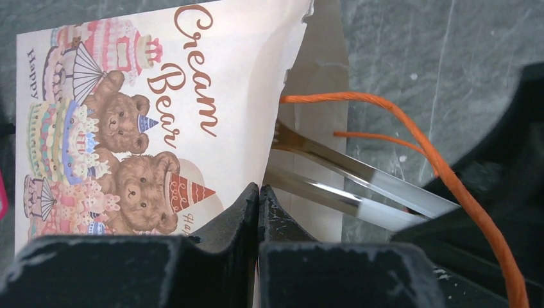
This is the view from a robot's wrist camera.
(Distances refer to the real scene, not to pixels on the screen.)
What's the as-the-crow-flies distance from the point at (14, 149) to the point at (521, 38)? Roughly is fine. The direct distance between the point at (14, 149) and the point at (521, 38) works out to 62 centimeters.
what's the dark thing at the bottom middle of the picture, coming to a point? black gripper fingers
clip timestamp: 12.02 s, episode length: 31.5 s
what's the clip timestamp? 12.02 s
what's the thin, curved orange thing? it looks like a cord, probably a bag handle.
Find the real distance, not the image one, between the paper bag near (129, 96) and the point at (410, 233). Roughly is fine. Measured point to point, the paper bag near (129, 96) and the point at (410, 233) are 22 centimeters apart.
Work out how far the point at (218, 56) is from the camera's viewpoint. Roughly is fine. The range from the camera to the point at (218, 56) is 19 centimeters.
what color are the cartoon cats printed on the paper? they're not cats, they're brown teddy bears.
